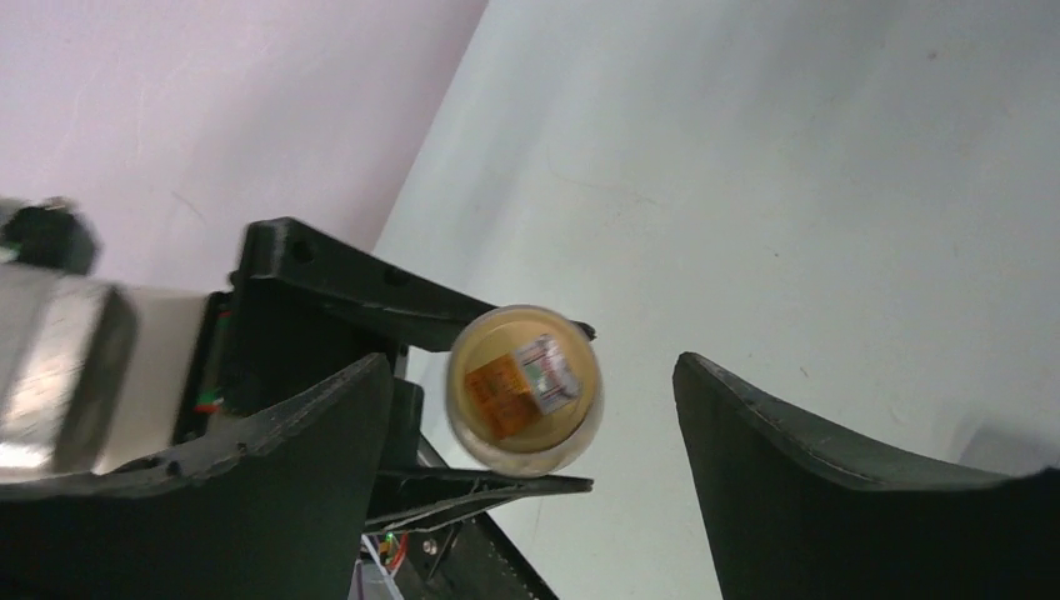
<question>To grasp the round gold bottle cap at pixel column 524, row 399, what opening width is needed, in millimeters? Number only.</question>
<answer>42</answer>
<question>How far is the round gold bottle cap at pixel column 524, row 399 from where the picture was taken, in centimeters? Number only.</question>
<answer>14.4</answer>
